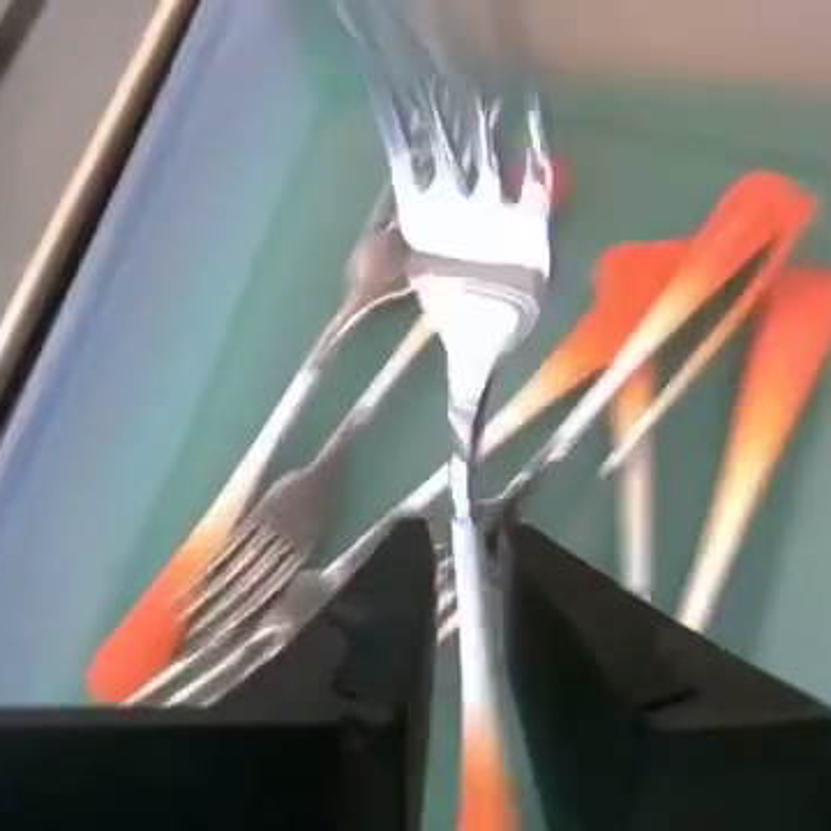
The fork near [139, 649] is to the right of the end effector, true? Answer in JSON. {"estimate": false}
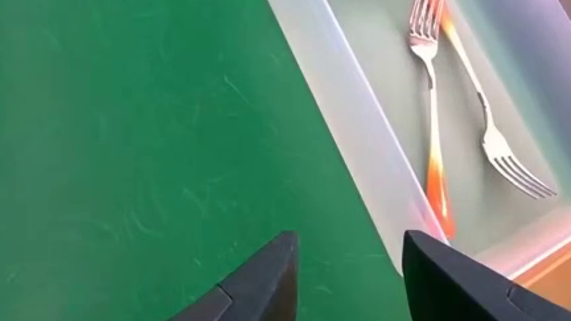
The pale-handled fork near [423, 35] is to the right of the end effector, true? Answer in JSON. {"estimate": true}
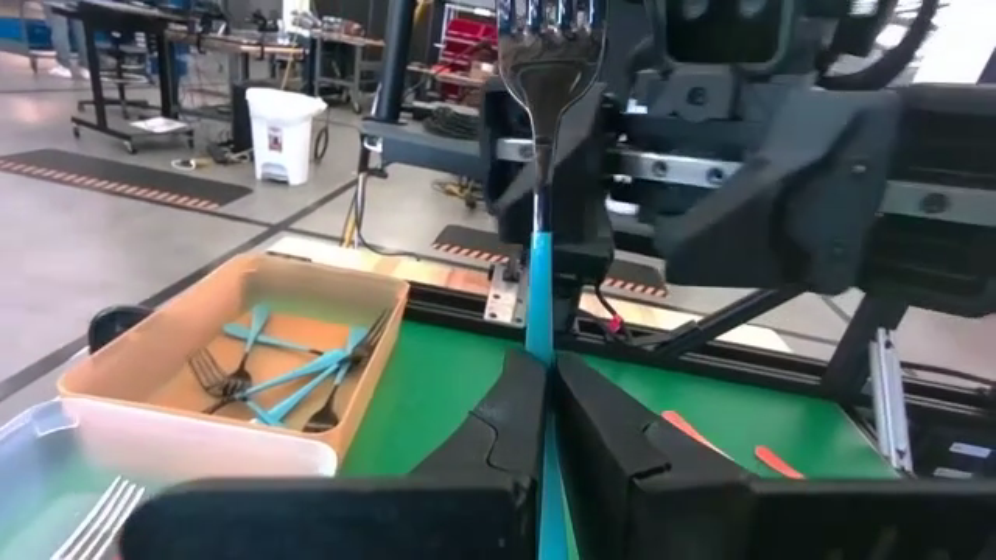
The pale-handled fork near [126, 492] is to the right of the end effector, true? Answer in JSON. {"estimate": false}
